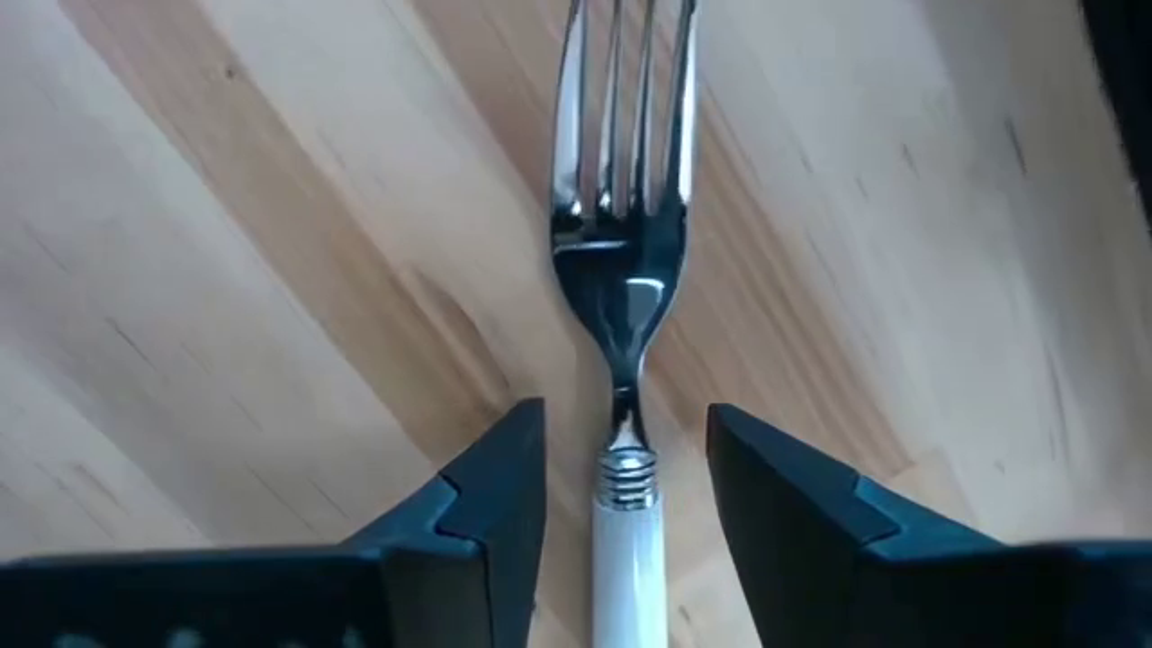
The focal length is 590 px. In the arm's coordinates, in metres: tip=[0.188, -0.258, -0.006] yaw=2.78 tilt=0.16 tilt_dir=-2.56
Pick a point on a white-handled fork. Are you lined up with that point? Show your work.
White-handled fork: pixel (620, 270)
Spot straight below the gripper: (642, 422)
Gap right in the picture: about -0.004 m
Gap up in the picture: about 0.028 m
Picture right, in the arm's axes = (cos(yaw), sin(yaw)) = (cos(2.78), sin(2.78)) = (-0.935, 0.354)
Picture up, in the arm's axes = (-sin(yaw), cos(yaw)) = (-0.354, -0.935)
Move = gap right * picture right + gap up * picture up = -0.004 * (-0.935, 0.354) + 0.028 * (-0.354, -0.935) = (-0.006, -0.028) m
Goal = tip + move = (0.188, -0.258) + (-0.006, -0.028) = (0.182, -0.286) m
Distance to move = sqrt((-0.006)^2 + (-0.028)^2) = 0.029 m
Lined up (within 0.02 m)? 0.029 >= 0.02, so no
